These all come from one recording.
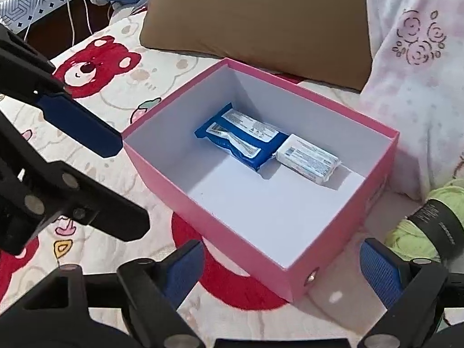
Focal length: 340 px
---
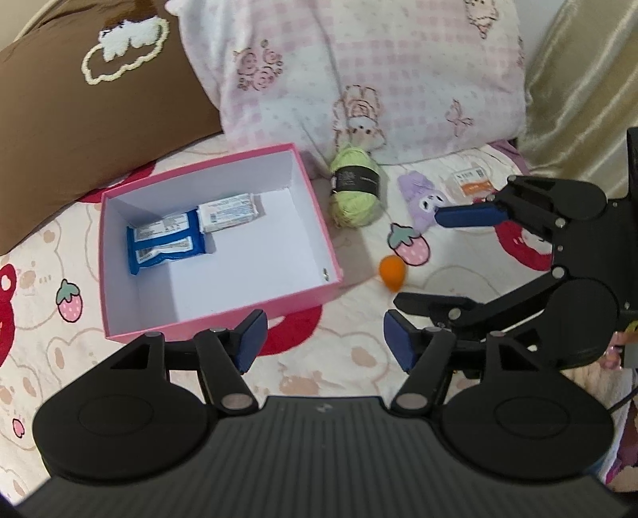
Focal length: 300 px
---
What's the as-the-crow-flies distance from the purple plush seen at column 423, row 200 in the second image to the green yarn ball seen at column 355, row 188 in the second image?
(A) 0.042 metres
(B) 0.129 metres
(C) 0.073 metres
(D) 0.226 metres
B
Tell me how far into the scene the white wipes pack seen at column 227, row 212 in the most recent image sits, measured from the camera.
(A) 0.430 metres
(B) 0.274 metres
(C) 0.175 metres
A
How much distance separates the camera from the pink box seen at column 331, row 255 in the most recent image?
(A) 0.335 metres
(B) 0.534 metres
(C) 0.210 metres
A
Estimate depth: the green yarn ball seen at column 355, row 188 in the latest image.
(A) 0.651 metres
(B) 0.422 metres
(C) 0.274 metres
B
